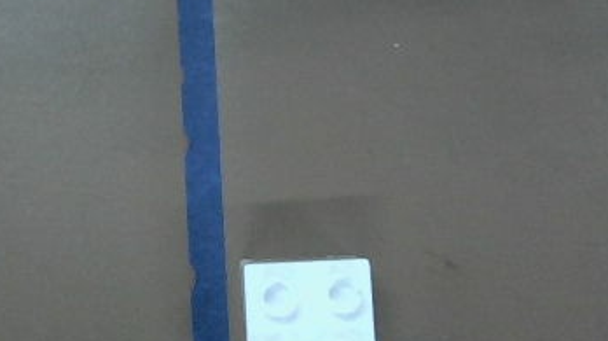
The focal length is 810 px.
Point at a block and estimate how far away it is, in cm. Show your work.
Position in the image: (308, 308)
Edge pixels: (247, 329), (373, 322)
Span in pixels = sqrt((373 - 247)^2 + (329 - 322)^2) = 126 px
True span ≈ 3.1 cm
Depth = focal length * true span / span in pixels = 810 * 3.1 / 126 = 19.9 cm
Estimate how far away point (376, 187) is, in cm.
22.5
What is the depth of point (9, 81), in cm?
22.7
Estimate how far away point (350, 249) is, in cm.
22.3
